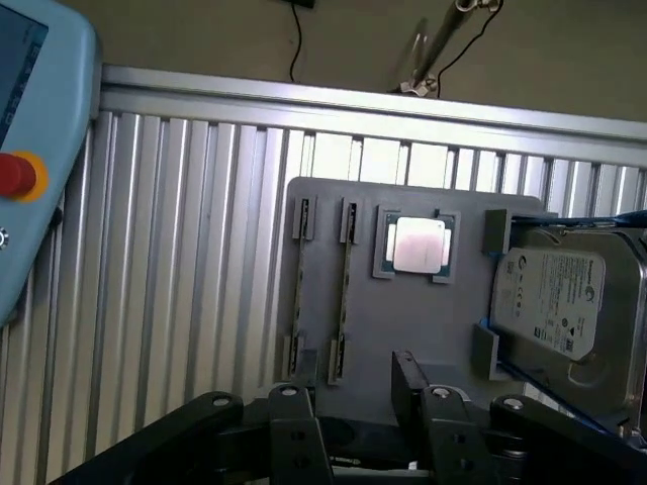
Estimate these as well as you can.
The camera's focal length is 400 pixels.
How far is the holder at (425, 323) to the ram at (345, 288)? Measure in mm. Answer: 72 mm
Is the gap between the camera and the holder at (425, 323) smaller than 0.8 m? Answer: yes
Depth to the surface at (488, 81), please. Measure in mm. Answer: 1165 mm
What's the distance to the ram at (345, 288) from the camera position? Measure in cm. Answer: 31.7 cm
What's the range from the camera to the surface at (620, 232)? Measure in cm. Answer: 19.2 cm
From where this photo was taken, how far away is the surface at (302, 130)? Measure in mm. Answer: 326 mm
